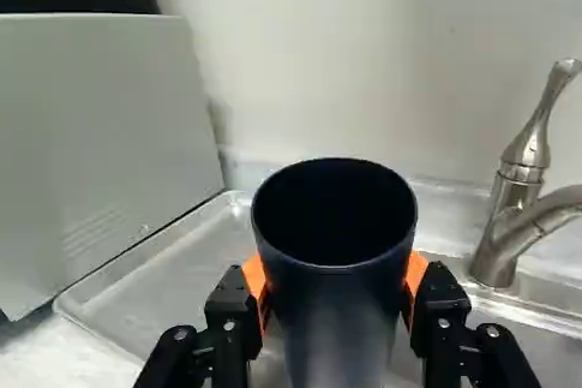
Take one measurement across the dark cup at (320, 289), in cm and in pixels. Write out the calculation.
True size ≈ 5.9 cm
Edges: (267, 279), (399, 304)
Size in pixels = √((399 − 267)² + (304 − 279)²) = 134 px
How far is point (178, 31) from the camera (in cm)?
41.3
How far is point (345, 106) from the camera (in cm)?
46.4
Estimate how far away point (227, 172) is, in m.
0.591
